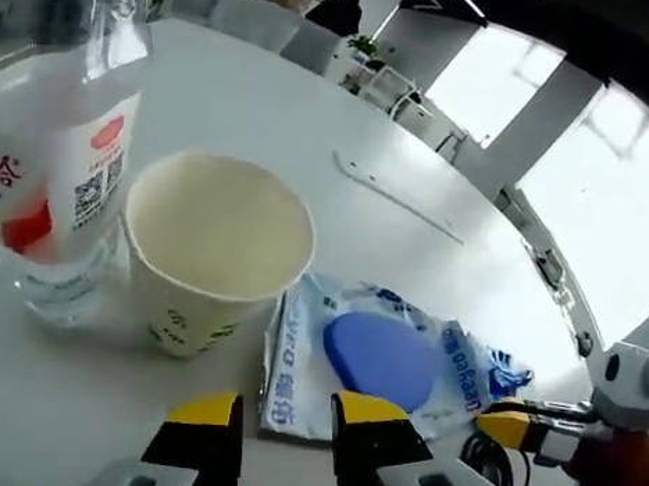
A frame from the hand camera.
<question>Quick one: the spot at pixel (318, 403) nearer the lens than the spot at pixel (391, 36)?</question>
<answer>yes</answer>
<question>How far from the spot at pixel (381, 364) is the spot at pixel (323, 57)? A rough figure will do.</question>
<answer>38 inches</answer>
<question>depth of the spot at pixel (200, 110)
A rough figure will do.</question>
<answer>11 inches</answer>
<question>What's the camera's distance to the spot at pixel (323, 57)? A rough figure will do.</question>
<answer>33 inches</answer>
